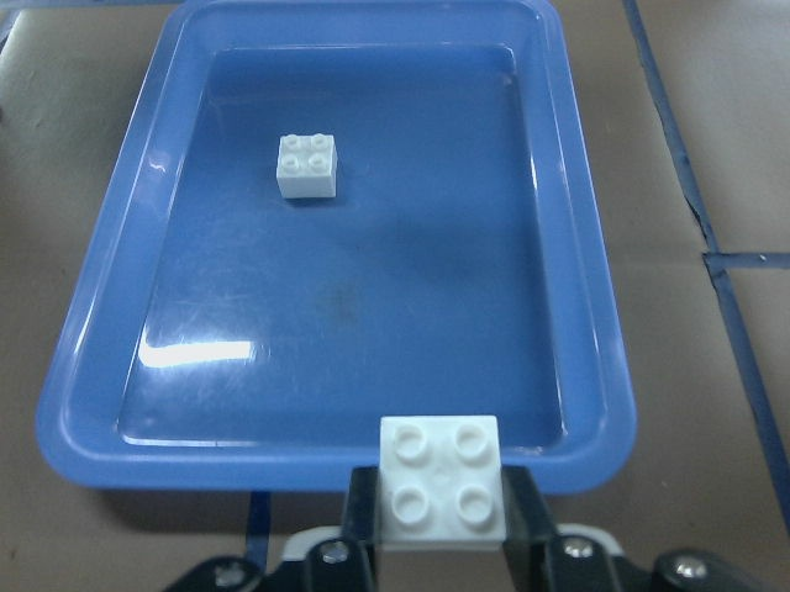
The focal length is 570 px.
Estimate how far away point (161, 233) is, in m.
0.33
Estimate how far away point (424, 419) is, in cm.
15.3
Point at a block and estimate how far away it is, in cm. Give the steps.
Position in the image: (309, 157)
Endpoints: (306, 136), (306, 197)
Size in the image = 197 - 136 = 61 px
True size ≈ 3.6 cm
Distance = focal length * true size / size in the image = 570 * 3.6 / 61 = 33.6 cm
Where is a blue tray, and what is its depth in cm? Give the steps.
Position in the image: (248, 327)
Endpoints: (92, 242), (603, 246)
Size in the image = sqrt((603 - 92)^2 + (246 - 242)^2) = 511 px
True size ≈ 26.1 cm
Distance = focal length * true size / size in the image = 570 * 26.1 / 511 = 29.1 cm
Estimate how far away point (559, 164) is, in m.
0.32
